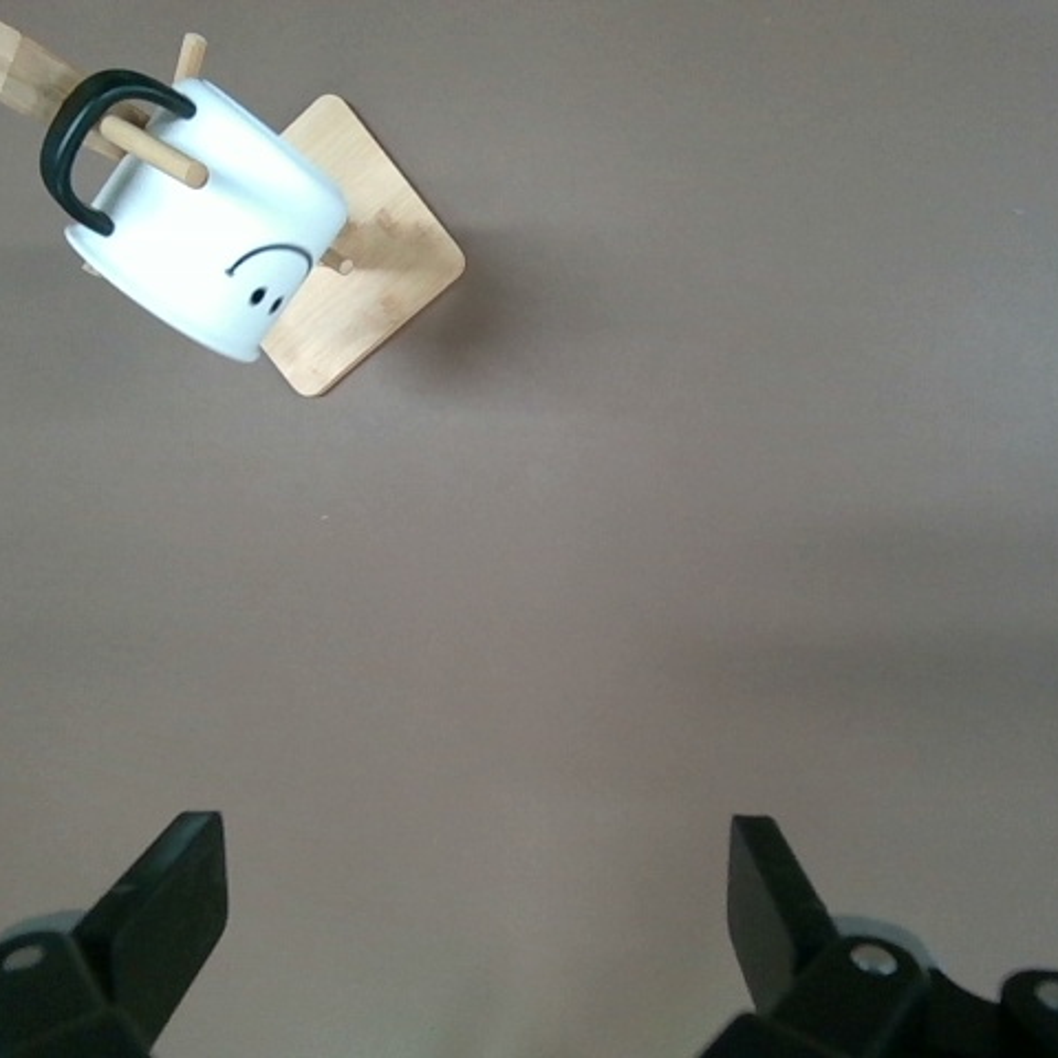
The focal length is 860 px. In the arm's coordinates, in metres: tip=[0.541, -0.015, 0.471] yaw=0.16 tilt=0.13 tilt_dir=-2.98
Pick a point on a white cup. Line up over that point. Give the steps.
White cup: at (212, 258)
Going straight down, the gripper lands at: (601, 564)
Gap right in the picture: about -0.141 m
Gap up in the picture: about 0.161 m
Picture right, in the arm's axes = (cos(yaw), sin(yaw)) = (cos(0.16), sin(0.16)) = (0.987, 0.159)
Picture up, in the arm's axes = (-sin(yaw), cos(yaw)) = (-0.159, 0.987)
Move = gap right * picture right + gap up * picture up = -0.141 * (0.987, 0.159) + 0.161 * (-0.159, 0.987) = (-0.165, 0.136) m
Goal = tip + move = (0.541, -0.015) + (-0.165, 0.136) = (0.376, 0.121) m
Length of the move = sqrt((-0.165)^2 + 0.136^2) = 0.214 m
Already lined up (within 0.02 m)? 0.214 >= 0.02, so no
